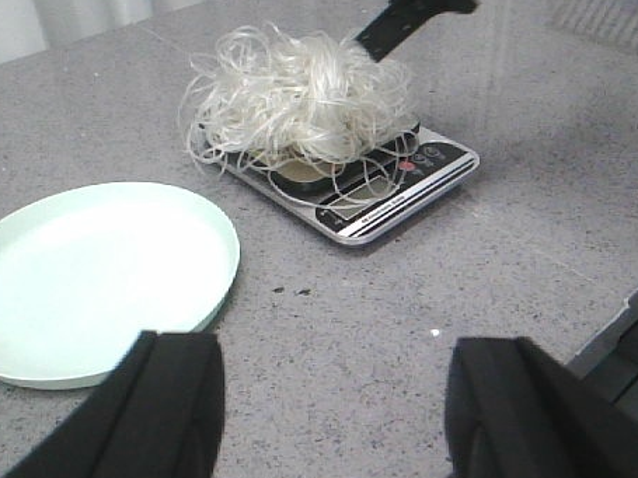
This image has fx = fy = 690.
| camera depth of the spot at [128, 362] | 103 millimetres |
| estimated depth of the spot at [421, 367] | 393 millimetres |
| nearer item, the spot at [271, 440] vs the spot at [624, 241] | the spot at [271, 440] |
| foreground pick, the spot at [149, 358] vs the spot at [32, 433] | the spot at [149, 358] |
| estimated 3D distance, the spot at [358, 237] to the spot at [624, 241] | 186 millimetres |
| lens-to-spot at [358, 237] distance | 455 millimetres |
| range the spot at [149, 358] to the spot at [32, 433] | 307 millimetres |
